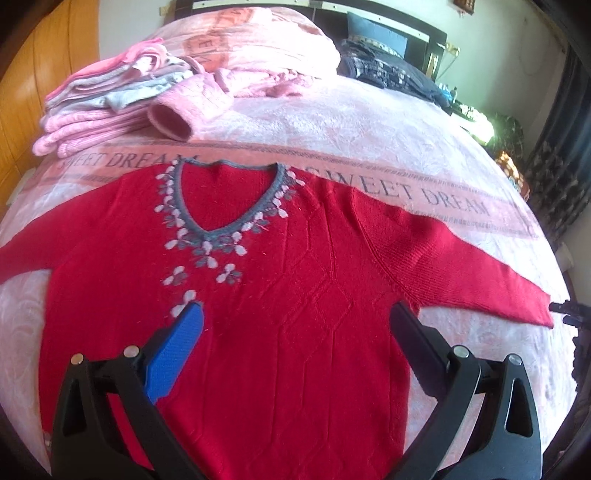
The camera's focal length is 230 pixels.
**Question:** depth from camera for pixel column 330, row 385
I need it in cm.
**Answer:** Pixel column 330, row 385 sits about 16.7 cm away.

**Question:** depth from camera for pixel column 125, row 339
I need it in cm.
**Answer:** Pixel column 125, row 339 sits about 15.7 cm away.

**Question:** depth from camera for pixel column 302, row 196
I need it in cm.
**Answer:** Pixel column 302, row 196 sits about 29.2 cm away.

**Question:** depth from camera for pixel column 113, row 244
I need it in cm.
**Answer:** Pixel column 113, row 244 sits about 21.3 cm away.

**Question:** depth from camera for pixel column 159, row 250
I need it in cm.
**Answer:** Pixel column 159, row 250 sits about 21.9 cm away.

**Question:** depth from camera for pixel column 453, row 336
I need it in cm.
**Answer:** Pixel column 453, row 336 sits about 20.5 cm away.

